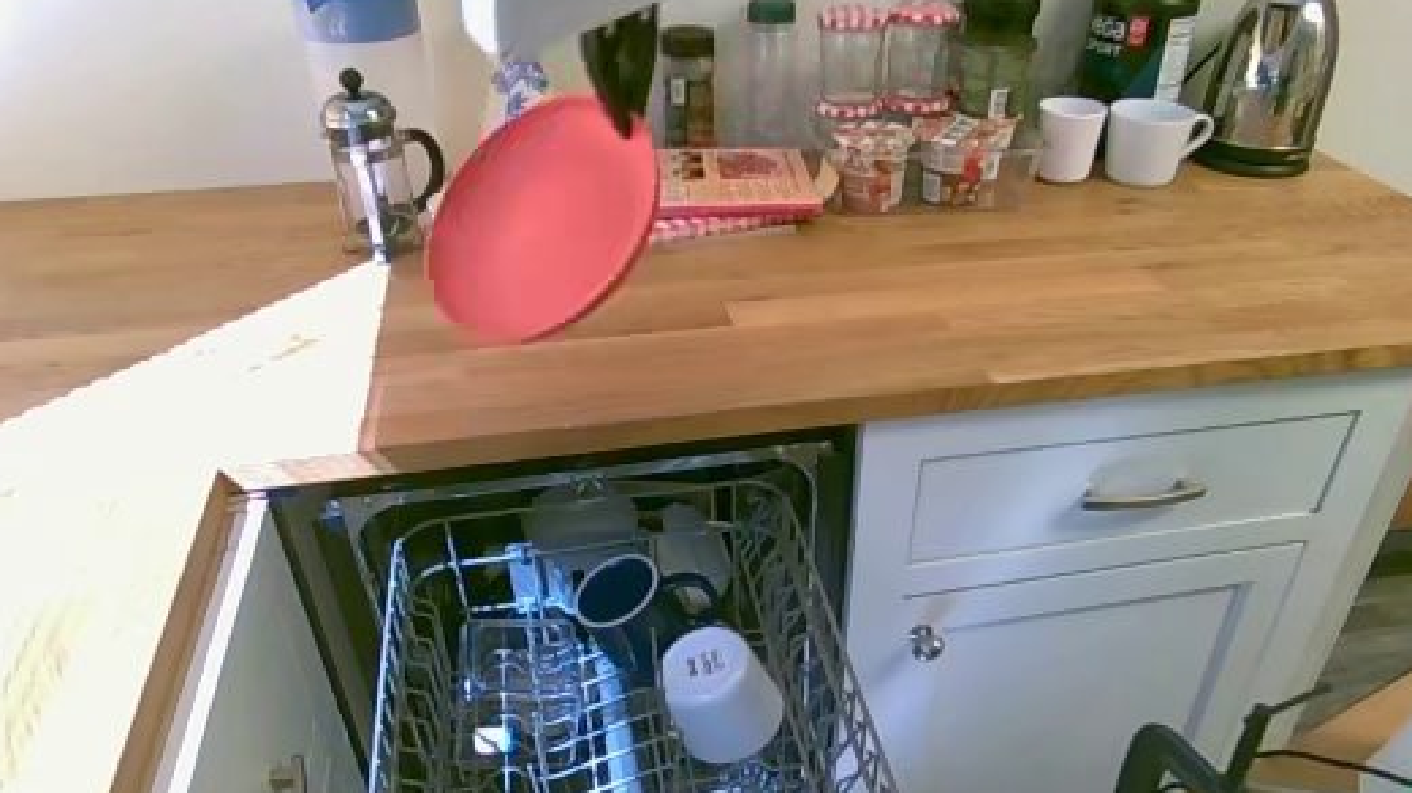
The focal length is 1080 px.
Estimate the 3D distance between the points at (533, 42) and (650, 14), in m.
0.093
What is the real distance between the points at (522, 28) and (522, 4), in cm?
1.5
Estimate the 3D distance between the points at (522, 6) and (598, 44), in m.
0.073
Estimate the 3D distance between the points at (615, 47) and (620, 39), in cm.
0.6
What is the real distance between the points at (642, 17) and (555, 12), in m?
0.074
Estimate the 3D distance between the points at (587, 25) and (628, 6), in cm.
3.0
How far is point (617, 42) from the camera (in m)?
0.697
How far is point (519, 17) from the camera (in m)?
0.630
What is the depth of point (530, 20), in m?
0.636
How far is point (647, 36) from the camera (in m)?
0.710
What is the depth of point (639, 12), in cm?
69.2
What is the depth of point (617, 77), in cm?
71.8
